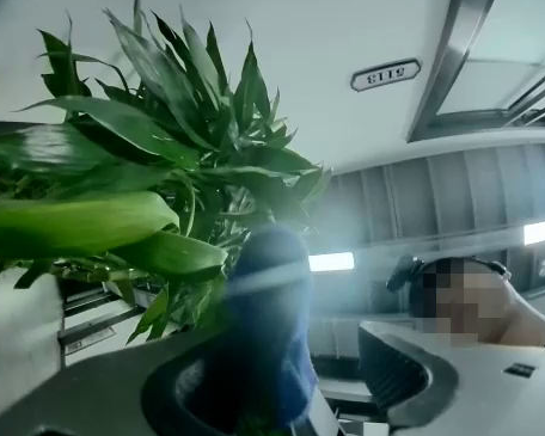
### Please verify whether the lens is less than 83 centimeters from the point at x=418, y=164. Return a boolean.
False

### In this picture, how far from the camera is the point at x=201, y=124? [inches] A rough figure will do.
8 inches

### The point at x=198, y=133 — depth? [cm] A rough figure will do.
20 centimeters

